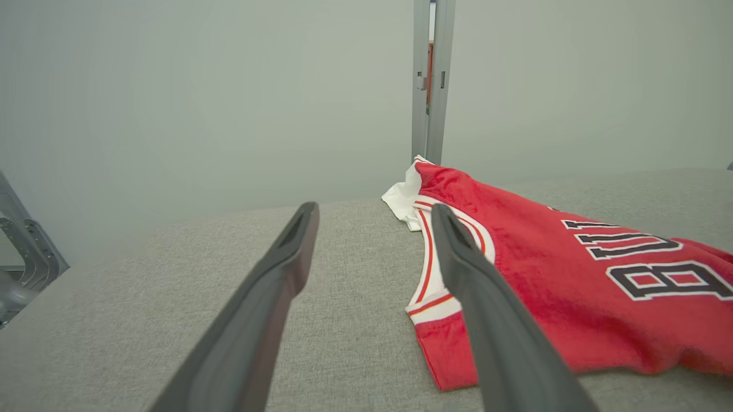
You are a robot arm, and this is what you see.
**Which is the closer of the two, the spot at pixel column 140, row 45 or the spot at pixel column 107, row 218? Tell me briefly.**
The spot at pixel column 140, row 45 is the nearer one.

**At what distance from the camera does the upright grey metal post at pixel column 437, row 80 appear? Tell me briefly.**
Its depth is about 0.601 m.

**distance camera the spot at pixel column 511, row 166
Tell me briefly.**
Depth: 0.714 m.

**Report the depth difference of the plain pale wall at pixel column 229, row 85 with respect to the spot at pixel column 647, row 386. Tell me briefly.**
Approximately 0.407 m.

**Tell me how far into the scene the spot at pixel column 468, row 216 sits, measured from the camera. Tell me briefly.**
I'd estimate 0.290 m.

